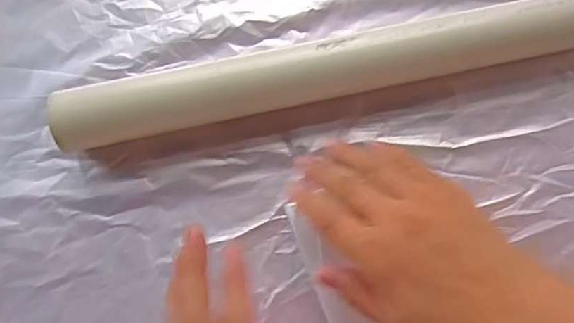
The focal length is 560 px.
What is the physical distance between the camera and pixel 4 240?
37.8 centimetres

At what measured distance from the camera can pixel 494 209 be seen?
35.5cm

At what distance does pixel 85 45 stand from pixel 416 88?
231mm

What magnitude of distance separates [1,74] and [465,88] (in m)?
0.314

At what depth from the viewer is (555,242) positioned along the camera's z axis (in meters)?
0.348

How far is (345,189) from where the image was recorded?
0.314 m

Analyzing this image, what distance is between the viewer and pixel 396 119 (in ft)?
1.222

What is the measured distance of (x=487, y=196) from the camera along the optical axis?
1.168 ft

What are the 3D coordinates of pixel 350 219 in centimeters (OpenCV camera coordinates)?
(3.5, 3.0, 30.1)

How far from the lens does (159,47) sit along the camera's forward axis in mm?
394

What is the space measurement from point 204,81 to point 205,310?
0.133 m

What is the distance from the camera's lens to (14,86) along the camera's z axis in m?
0.395

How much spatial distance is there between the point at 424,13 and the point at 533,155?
124 millimetres

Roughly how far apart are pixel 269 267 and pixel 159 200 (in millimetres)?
83

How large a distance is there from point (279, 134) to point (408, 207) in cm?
12.0

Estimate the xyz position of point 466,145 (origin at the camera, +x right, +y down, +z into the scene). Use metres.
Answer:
(0.120, -0.011, 0.364)

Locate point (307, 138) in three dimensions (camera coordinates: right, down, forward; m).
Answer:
(0.015, -0.016, 0.375)

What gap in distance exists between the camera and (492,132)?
0.365m
